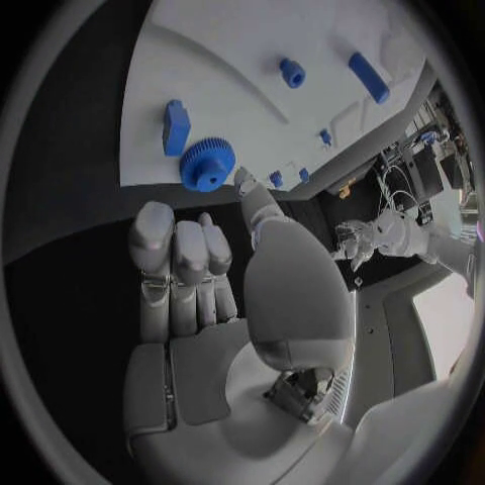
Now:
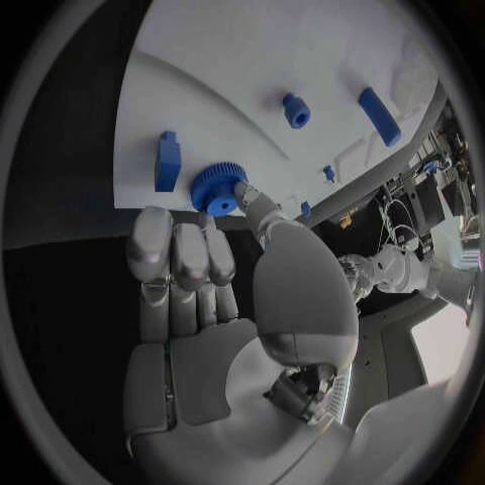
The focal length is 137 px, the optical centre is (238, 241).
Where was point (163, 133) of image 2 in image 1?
[170, 102]
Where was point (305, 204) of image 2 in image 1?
[304, 171]
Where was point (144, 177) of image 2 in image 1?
[151, 148]
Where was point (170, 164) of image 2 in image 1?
[180, 126]
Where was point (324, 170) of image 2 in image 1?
[321, 133]
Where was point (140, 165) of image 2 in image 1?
[147, 136]
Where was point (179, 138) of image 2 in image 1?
[185, 105]
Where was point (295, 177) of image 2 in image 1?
[293, 141]
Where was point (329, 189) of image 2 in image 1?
[327, 155]
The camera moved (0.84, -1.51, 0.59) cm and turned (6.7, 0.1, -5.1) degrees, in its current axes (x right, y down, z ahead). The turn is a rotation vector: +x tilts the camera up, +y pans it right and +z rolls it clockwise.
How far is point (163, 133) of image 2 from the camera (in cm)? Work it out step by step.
Same point in image 1: (170, 102)
Lens distortion: too large to triangulate
Depth ≈ 6.9 cm
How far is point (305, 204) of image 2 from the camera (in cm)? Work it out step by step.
Same point in image 1: (304, 171)
Lens distortion: too large to triangulate
Depth ≈ 26.7 cm
